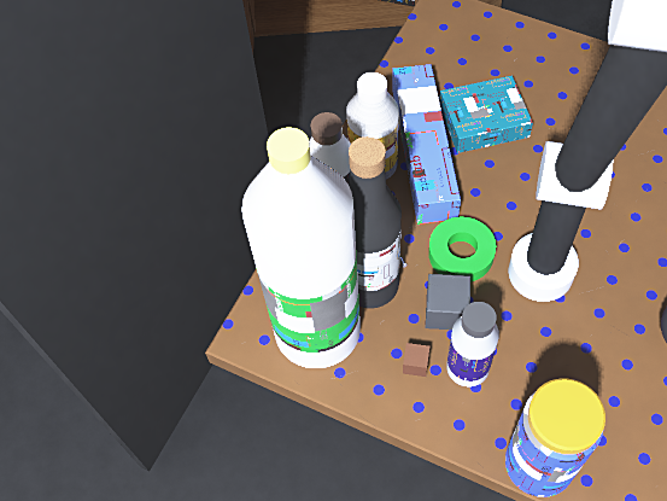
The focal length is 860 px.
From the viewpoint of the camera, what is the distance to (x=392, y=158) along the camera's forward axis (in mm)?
945

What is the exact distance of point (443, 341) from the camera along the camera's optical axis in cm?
86.8

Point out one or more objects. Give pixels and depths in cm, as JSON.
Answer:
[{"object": "bottle", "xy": [473, 344], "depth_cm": 76.5}, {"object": "jar", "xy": [555, 437], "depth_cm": 66.5}, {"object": "box", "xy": [425, 145], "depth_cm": 94.1}]

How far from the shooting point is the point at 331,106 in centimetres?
214.9

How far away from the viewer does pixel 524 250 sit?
875mm

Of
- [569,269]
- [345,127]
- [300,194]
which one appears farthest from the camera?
[345,127]

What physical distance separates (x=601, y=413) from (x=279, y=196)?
0.307 meters

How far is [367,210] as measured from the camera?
749 millimetres

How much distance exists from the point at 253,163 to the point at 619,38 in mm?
1245

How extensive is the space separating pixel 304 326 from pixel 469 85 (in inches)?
15.30

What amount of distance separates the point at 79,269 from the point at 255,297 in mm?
397

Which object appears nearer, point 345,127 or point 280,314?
point 280,314

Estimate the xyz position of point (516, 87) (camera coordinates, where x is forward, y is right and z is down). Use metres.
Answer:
(0.991, 0.212, -0.189)

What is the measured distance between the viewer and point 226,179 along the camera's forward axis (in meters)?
1.533

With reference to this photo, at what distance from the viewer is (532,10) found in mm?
2280

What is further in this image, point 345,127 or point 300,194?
point 345,127

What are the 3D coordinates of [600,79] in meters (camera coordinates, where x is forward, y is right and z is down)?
(0.516, 0.161, -0.104)

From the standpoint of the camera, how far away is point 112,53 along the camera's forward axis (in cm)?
108.4
